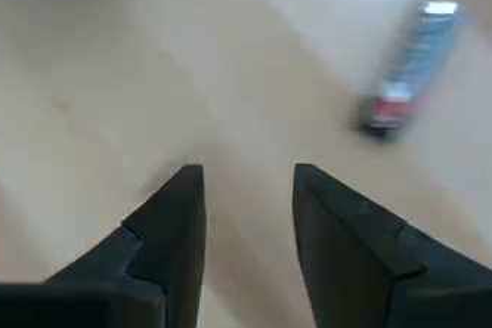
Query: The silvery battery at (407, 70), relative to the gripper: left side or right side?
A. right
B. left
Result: A
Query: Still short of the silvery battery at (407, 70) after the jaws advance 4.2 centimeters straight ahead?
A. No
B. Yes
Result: B
